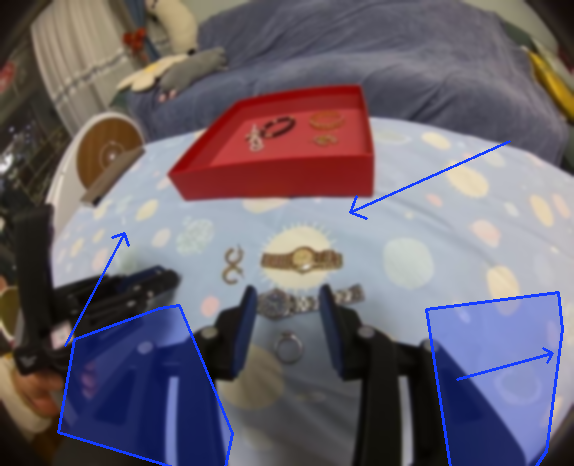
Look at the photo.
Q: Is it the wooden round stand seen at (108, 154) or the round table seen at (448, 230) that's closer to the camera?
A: the round table
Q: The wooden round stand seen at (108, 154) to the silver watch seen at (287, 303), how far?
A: about 1.238 metres
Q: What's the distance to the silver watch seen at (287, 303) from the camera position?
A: about 0.161 metres
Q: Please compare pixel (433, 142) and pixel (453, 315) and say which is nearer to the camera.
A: pixel (453, 315)
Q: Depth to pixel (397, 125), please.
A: about 0.288 metres
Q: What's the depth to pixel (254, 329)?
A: about 0.155 metres
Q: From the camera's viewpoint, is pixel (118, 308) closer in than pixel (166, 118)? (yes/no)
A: yes
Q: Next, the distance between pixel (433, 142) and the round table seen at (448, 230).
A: about 0.167 metres
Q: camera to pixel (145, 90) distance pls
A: about 0.883 metres
